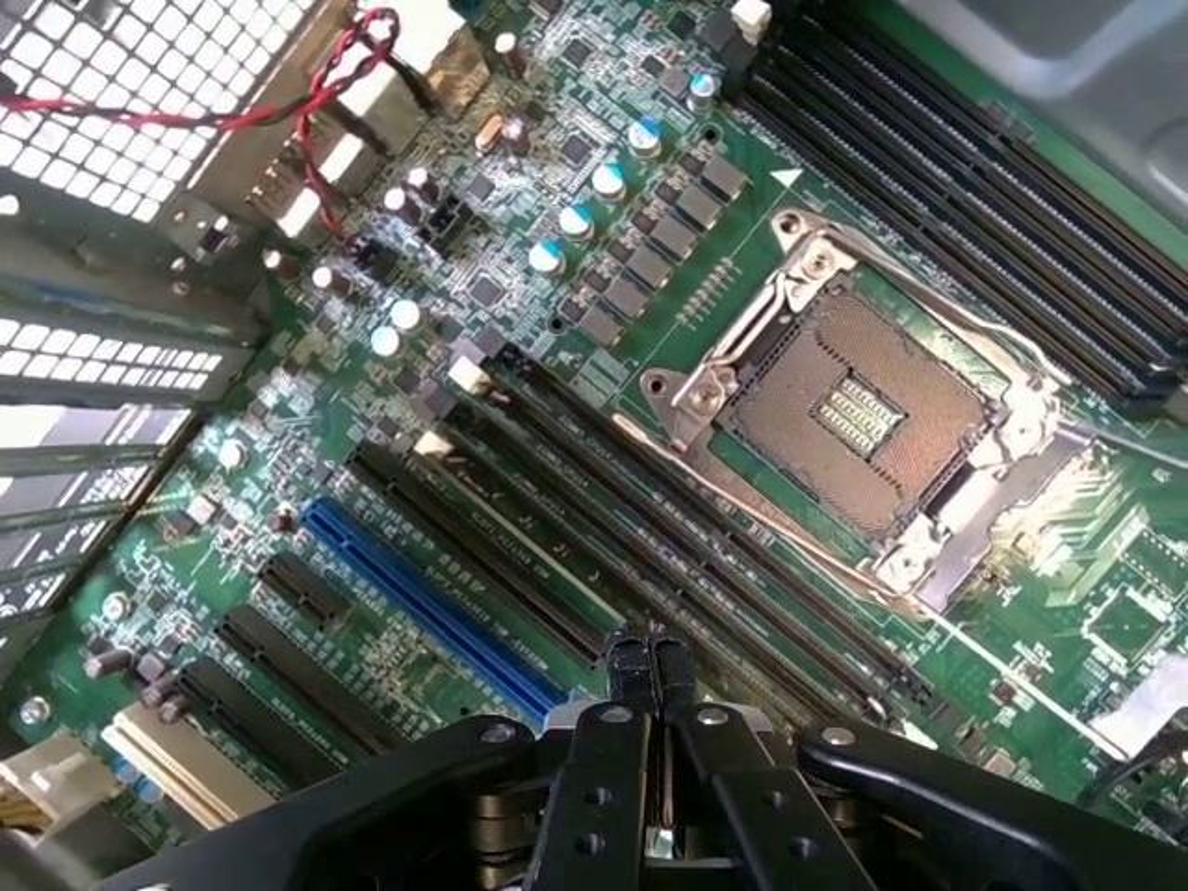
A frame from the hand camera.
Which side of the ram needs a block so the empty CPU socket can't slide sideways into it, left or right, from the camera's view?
right
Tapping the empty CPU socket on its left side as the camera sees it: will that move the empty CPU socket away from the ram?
yes
